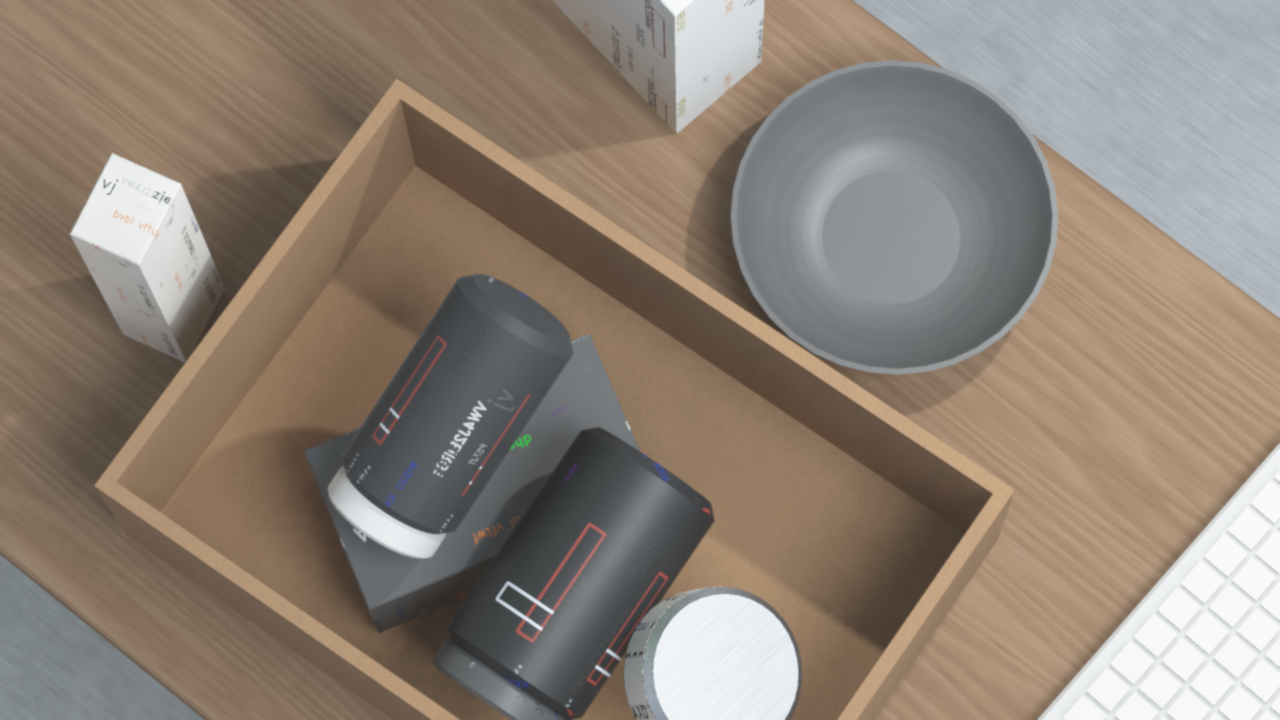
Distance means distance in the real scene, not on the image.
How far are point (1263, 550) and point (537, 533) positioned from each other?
1.290 ft

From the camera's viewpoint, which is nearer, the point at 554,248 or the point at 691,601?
the point at 691,601

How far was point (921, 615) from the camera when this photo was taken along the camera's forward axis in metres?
2.044

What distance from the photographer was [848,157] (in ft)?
7.289

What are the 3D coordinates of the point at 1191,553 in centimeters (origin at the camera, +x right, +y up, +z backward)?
(28.8, -10.1, -215.8)

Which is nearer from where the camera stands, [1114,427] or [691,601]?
[691,601]

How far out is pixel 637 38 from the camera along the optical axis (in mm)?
2147

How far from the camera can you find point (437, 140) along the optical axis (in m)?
2.144

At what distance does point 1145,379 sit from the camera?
219.6 centimetres

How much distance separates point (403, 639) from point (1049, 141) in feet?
3.622

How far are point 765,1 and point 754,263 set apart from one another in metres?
0.162

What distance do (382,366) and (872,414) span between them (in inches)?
11.24

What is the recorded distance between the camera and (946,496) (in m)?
2.127

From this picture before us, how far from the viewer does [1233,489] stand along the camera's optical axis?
2180mm

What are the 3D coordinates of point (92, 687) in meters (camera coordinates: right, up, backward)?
(-0.403, -0.241, -3.036)

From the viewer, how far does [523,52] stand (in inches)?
88.43
